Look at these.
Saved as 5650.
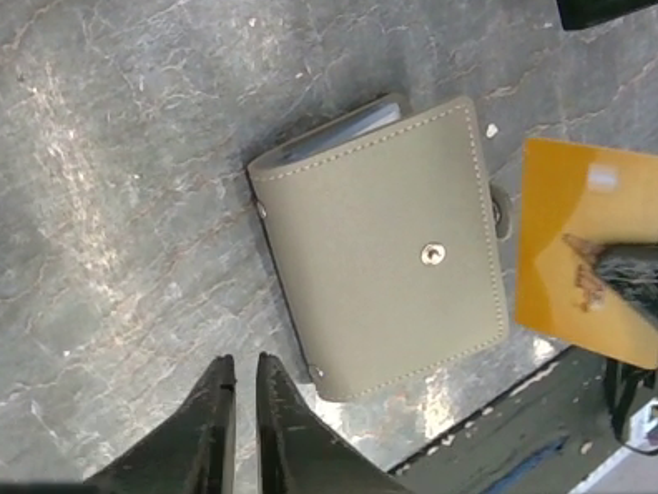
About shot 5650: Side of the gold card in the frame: right.
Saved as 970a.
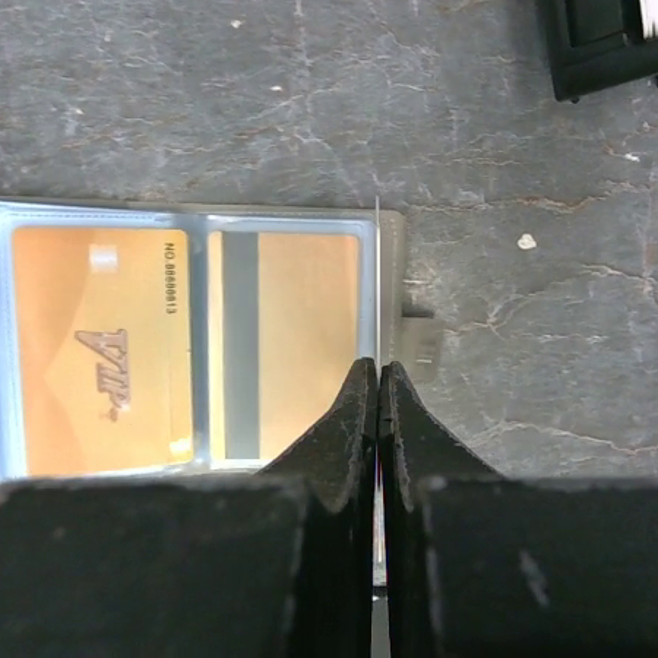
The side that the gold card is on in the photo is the left.
